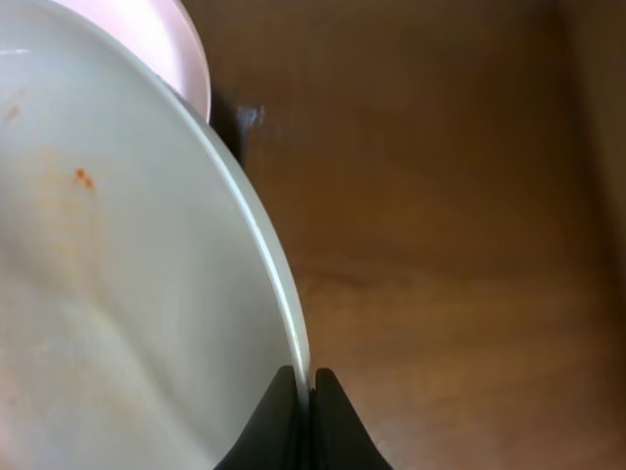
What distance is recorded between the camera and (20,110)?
128mm

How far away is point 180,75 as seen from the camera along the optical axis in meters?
0.291

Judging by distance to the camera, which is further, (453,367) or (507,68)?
(507,68)

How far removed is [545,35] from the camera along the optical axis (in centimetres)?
63.4

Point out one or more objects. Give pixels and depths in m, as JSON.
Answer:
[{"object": "smeared plate", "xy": [86, 261], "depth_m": 0.134}]

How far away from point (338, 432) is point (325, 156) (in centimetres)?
31.8

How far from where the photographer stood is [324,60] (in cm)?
39.2

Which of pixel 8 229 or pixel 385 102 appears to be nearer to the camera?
pixel 8 229

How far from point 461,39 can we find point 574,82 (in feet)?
0.721

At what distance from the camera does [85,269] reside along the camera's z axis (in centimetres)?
13.5

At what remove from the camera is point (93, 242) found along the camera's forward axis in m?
0.131

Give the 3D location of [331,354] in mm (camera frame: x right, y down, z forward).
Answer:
(14, 91, 323)

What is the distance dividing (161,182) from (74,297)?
0.178ft

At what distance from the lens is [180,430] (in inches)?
5.21

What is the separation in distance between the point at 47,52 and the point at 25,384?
0.371ft

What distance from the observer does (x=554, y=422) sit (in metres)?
0.437

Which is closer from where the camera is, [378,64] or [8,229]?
[8,229]

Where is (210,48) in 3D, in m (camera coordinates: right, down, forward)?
(-0.081, -0.148, 0.332)
